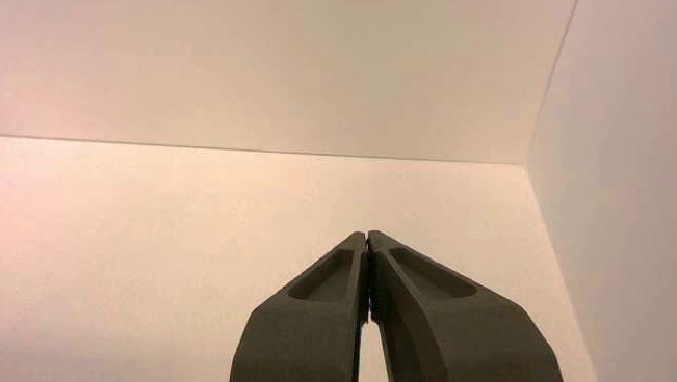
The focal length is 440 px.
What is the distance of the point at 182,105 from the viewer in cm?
69.3

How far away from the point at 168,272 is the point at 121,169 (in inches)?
9.21

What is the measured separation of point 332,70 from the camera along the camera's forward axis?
63.6 centimetres

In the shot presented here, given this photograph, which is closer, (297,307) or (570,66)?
(297,307)

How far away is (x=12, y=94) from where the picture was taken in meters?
0.704

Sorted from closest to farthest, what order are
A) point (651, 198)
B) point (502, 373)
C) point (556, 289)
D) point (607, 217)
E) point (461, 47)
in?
point (502, 373) → point (651, 198) → point (607, 217) → point (556, 289) → point (461, 47)

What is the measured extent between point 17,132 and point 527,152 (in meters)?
0.854

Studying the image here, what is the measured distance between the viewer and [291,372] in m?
0.071

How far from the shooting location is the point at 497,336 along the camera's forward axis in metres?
0.075

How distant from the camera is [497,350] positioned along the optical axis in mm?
72

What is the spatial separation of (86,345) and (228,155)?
34.0 centimetres

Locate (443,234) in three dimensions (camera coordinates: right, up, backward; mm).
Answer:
(144, -59, -609)

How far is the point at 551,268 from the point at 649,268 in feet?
0.485

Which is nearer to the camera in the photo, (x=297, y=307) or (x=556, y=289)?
(x=297, y=307)

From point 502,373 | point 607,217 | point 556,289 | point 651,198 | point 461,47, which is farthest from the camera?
point 461,47

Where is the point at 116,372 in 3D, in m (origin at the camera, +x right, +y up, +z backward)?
(-0.233, -0.191, -0.474)

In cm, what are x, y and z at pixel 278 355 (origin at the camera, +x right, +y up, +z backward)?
(-1.0, -2.6, -7.3)

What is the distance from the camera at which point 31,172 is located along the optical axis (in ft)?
2.282

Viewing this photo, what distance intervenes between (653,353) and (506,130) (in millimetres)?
359

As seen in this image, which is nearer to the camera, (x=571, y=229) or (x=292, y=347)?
(x=292, y=347)

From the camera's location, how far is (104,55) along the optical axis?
0.647 metres

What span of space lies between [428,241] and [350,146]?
0.686 feet

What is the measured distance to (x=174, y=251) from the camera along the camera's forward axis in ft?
1.925
